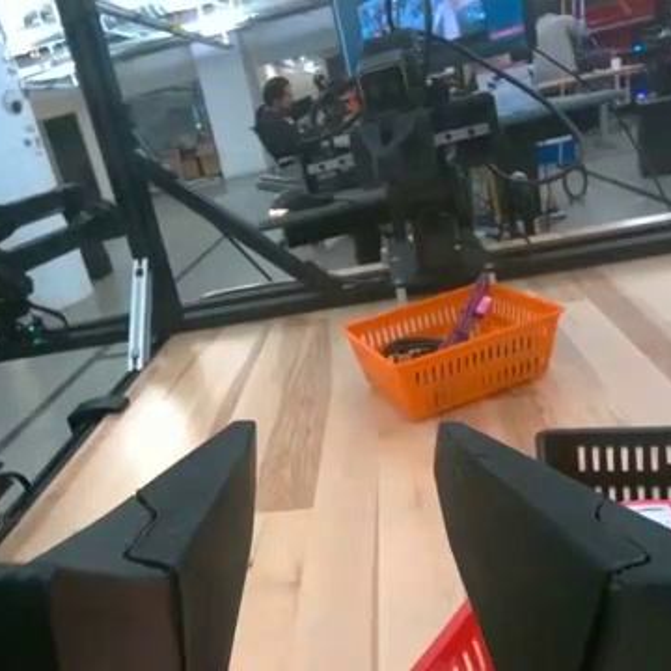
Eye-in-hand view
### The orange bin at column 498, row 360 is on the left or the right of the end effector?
From what I can see, right.

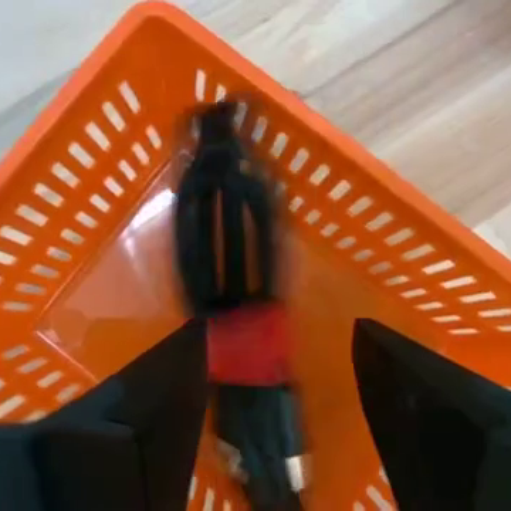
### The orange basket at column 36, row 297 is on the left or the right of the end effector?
From what I can see, left.

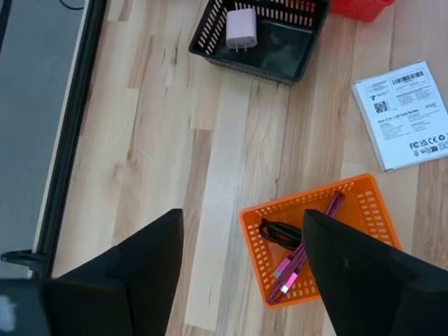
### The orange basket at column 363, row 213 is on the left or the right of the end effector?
From what I can see, right.

